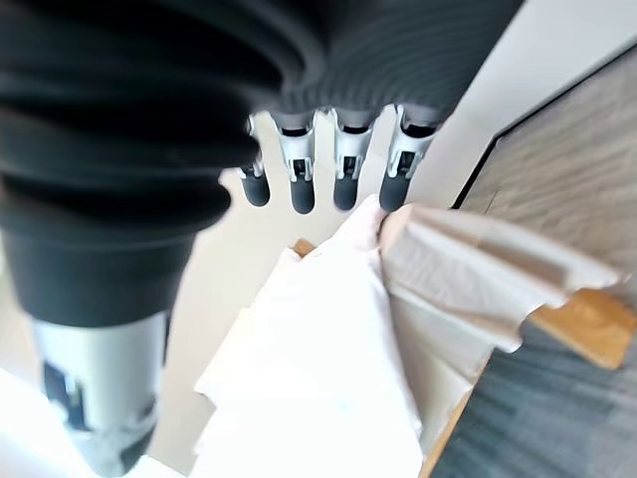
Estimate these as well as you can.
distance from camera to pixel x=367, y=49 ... 7 cm
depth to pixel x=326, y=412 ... 61 cm
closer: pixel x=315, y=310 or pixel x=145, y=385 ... pixel x=145, y=385
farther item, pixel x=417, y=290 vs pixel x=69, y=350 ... pixel x=417, y=290
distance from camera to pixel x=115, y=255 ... 6 cm
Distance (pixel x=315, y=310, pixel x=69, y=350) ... 62 cm
